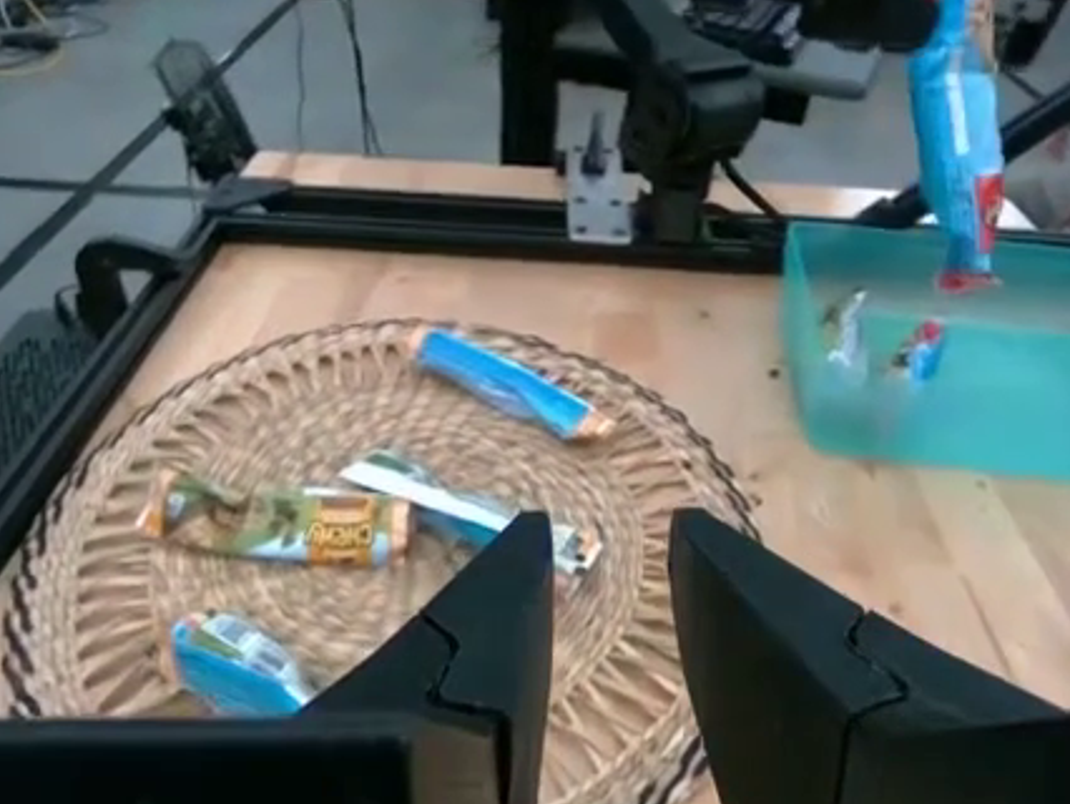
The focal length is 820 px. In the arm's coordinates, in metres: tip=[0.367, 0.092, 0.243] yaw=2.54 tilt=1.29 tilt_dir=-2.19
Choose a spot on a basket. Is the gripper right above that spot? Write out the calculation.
Basket: pixel (96, 559)
Where the gripper would land: below the picture
Offset right in the picture ≈ -0.217 m
Offset up in the picture ≈ 0.200 m
Picture right, in the arm's axes = (cos(yaw), sin(yaw)) = (cos(2.54), sin(2.54)) = (-0.824, 0.566)
Picture up, in the arm's axes = (-sin(yaw), cos(yaw)) = (-0.566, -0.824)
Move = offset right × picture right + offset up × picture up = -0.217 × (-0.824, 0.566) + 0.200 × (-0.566, -0.824) = (0.066, -0.288) m
New position = tip + move = (0.367, 0.092) + (0.066, -0.288) = (0.433, -0.196) m
Distance to move = √(0.066² + (-0.288)²) = 0.295 m
Lined up (within 0.02 m)? 0.295 ≥ 0.02, so no
